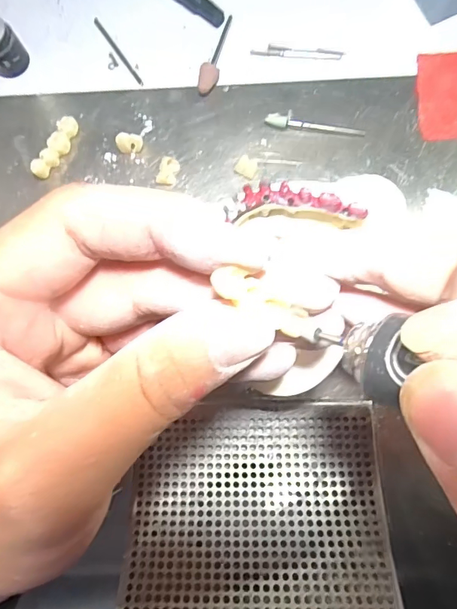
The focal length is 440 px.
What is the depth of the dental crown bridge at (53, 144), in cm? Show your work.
Edges: (74, 118), (36, 177)
Physical span ≈ 3.4 cm
Apparent span = √((74 - 36)² + (177 - 118)²) = 70 px
Depth = focal length × physical span / apparent span = 440 × 3.4 / 70 = 21.4 cm
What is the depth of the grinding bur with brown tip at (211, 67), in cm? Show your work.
Edges: (228, 16), (210, 92)
Physical span ≈ 3.7 cm
Apparent span = √((228 - 210)² + (92 - 16)²) = 78 px
Depth = focal length × physical span / apparent span = 440 × 3.7 / 78 = 20.9 cm
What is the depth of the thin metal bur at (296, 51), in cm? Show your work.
Edges: (250, 50), (342, 56)
Physical span ≈ 4.5 cm
Apparent span = √((342 - 250)² + (56 - 50)²) = 92 px
Depth = focal length × physical span / apparent span = 440 × 4.5 / 92 = 21.5 cm
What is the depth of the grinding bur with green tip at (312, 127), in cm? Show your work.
Edges: (264, 121), (364, 131)
Physical span ≈ 4.7 cm
Apparent span = √((364 - 264)² + (131 - 121)²) = 100 px
Depth = focal length × physical span / apparent span = 440 × 4.7 / 100 = 20.7 cm
